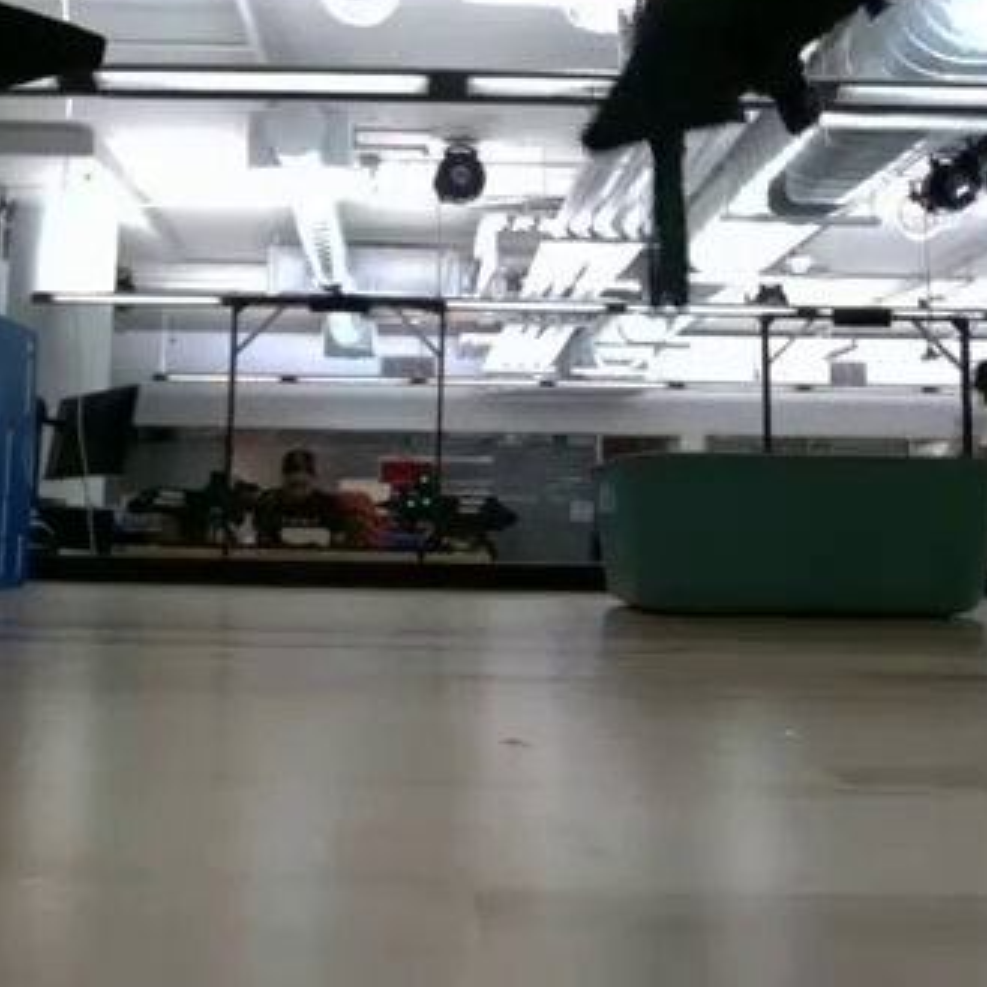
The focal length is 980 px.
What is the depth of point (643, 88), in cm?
47.8
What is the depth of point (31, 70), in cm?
40.3
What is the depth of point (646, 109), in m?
0.48
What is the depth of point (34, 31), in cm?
40.3
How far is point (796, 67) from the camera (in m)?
0.47
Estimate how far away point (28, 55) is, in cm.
40.0
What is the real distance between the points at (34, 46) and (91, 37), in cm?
2.3
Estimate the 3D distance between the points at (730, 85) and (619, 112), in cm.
5.6
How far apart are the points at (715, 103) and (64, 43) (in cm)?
30.1
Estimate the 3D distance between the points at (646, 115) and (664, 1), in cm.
9.0
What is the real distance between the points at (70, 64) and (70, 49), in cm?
0.6
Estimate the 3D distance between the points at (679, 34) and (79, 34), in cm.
24.6
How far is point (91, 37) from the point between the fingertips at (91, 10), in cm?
2.1
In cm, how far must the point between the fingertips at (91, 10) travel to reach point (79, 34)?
2.3
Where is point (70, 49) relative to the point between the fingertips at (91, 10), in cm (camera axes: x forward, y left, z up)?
1.8, 1.4, -0.8
